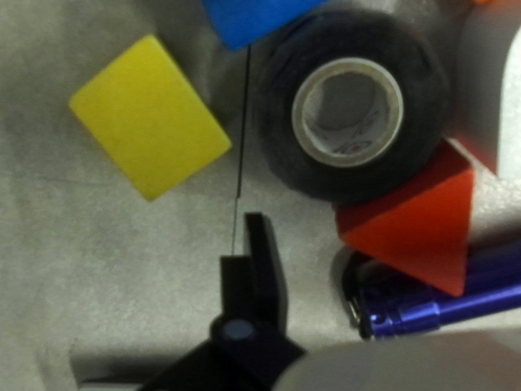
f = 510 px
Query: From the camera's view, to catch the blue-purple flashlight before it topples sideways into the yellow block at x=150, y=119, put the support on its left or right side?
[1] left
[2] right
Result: 1
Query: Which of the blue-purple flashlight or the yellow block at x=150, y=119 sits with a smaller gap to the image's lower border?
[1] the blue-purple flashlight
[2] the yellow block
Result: 1
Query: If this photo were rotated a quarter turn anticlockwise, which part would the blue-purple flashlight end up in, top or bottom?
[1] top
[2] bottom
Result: 1
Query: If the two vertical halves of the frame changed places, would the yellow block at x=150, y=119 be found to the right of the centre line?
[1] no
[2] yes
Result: 2
